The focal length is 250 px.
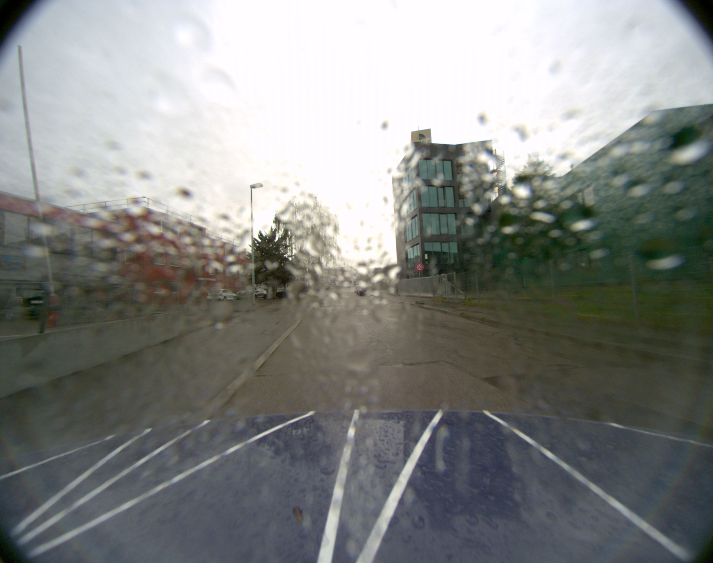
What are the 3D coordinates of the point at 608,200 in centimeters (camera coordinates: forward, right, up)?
(1467, 1469, 488)

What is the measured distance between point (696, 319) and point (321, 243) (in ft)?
93.8

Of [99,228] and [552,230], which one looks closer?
[552,230]

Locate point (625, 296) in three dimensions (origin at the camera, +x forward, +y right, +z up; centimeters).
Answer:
(1048, 1121, -50)

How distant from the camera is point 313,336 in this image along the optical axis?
339 inches

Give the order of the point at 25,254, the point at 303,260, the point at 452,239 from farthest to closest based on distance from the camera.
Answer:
1. the point at 452,239
2. the point at 303,260
3. the point at 25,254

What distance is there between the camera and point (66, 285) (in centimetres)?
1558

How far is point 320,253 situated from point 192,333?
2480 centimetres

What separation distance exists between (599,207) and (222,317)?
76.0 ft

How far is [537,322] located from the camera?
9106mm

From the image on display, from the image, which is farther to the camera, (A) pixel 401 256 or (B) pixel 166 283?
(A) pixel 401 256

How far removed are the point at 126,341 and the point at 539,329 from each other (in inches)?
443

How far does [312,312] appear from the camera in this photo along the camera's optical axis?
16541mm

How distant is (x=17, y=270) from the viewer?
44.2ft

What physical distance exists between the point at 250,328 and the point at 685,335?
12920mm

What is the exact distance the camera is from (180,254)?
91.0 feet

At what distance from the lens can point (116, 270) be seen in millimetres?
18260

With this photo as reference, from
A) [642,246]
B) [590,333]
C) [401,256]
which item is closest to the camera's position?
[590,333]

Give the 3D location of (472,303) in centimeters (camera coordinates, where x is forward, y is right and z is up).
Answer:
(1579, 724, -118)

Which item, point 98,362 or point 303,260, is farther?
point 303,260

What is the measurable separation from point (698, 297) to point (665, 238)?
4.78 m

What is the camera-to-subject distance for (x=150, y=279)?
954 inches

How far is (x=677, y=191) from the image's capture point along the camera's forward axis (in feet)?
38.1
